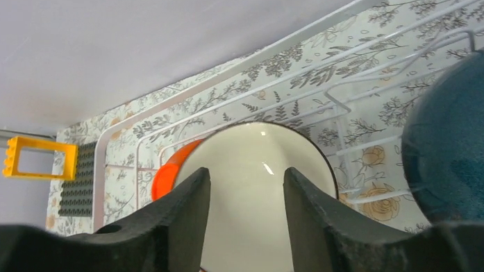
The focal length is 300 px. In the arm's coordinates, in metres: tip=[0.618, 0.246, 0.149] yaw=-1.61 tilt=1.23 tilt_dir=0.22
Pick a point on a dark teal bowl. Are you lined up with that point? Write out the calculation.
Dark teal bowl: pixel (479, 134)
Spot straight below the gripper: (345, 192)
Gap right in the picture ≈ 0.095 m
Gap up in the picture ≈ 0.009 m
Picture right, in the arm's axes = (cos(yaw), sin(yaw)) = (cos(-1.61), sin(-1.61)) = (-0.039, -0.999)
Picture up, in the arm's axes = (-sin(yaw), cos(yaw)) = (0.999, -0.039)
Move = gap right × picture right + gap up × picture up = 0.095 × (-0.039, -0.999) + 0.009 × (0.999, -0.039) = (0.005, -0.095) m
New position = tip + move = (0.618, 0.246) + (0.005, -0.095) = (0.623, 0.151) m
Distance to move = √(0.005² + (-0.095)²) = 0.095 m
Lined up (within 0.02 m)? 0.095 ≥ 0.02, so no
